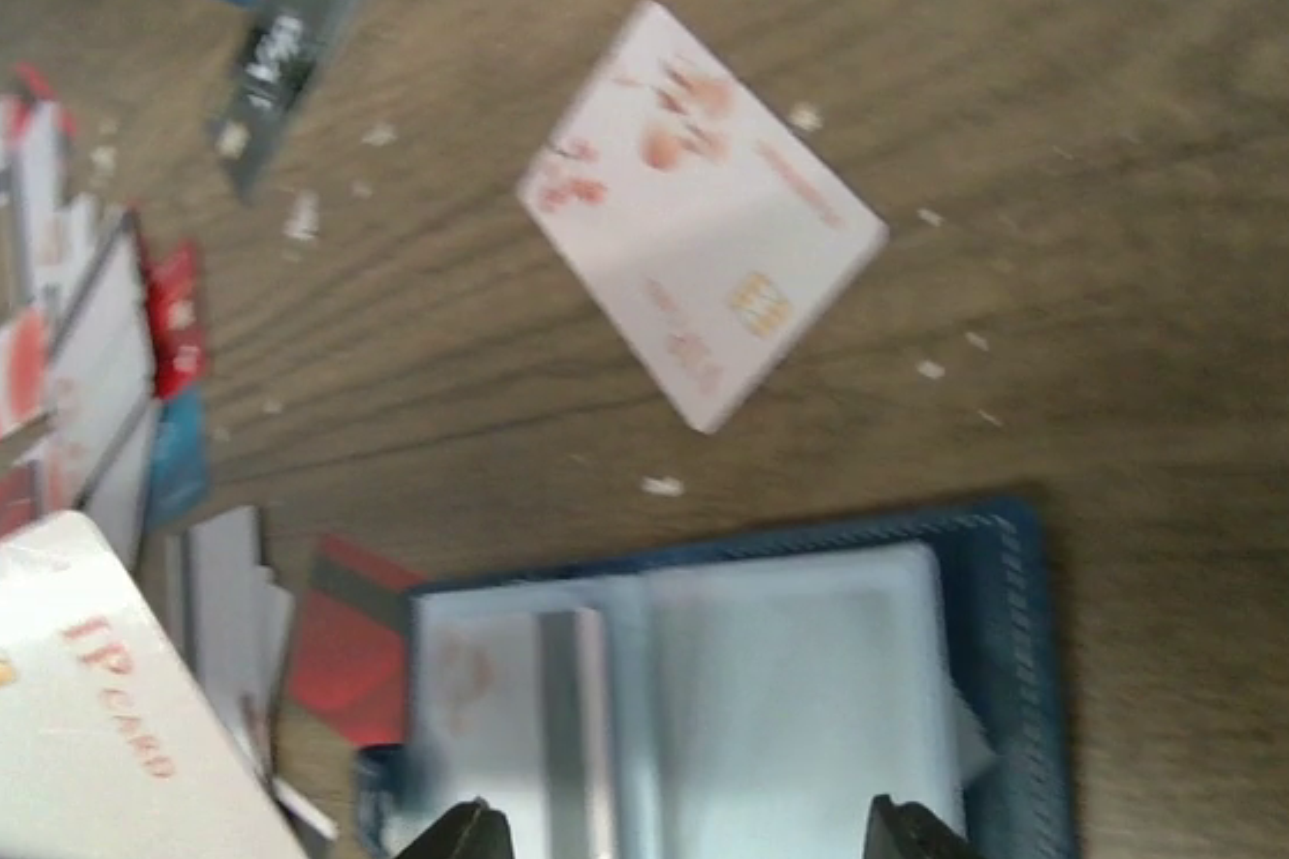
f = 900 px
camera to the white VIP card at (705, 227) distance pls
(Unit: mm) Around 188 mm.
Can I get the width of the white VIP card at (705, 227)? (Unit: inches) Around 2.1 in across.
